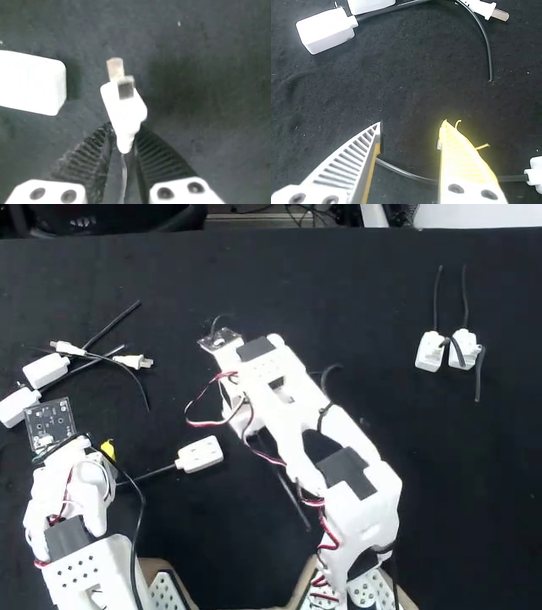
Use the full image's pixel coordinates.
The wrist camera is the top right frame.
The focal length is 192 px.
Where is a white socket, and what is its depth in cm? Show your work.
Position in the image: (325, 30)
Edges: (301, 40), (355, 18)
Size in the image = sqrt((355 - 301)^2 + (40 - 18)^2) = 58 px
Real size: about 5.6 cm
Depth = focal length * real size / size in the image = 192 * 5.6 / 58 = 18.5 cm
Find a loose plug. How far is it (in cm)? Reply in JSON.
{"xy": [485, 8], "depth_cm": 18.3}
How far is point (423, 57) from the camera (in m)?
0.189
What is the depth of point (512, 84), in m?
0.175
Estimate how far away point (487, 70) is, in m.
0.181
